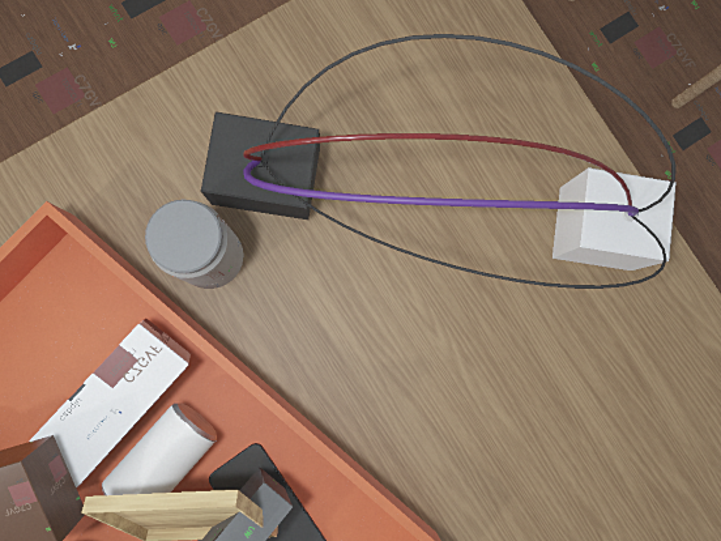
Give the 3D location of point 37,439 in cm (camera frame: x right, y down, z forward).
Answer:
(-34.1, 17.9, 65.2)

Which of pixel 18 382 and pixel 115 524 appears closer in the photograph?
pixel 115 524

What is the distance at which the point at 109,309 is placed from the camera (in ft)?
2.499

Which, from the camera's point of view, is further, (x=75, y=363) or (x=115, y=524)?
(x=75, y=363)

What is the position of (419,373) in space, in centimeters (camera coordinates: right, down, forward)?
(7.6, 13.1, 77.3)

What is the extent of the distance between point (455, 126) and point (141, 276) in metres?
0.447

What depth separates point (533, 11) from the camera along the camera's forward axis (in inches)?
60.26

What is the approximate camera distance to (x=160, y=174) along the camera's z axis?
2.588 feet

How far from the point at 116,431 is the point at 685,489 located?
2.309 feet

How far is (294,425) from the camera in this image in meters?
0.685

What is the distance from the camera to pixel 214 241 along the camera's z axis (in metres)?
0.635

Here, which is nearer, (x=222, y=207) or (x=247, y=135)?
(x=247, y=135)

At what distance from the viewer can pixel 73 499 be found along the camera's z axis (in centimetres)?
65.1

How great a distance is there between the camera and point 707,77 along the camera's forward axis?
1.374m

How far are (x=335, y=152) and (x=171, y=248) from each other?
270mm

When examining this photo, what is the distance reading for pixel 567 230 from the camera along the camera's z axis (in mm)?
758

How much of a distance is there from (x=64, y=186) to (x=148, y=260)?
0.462 feet
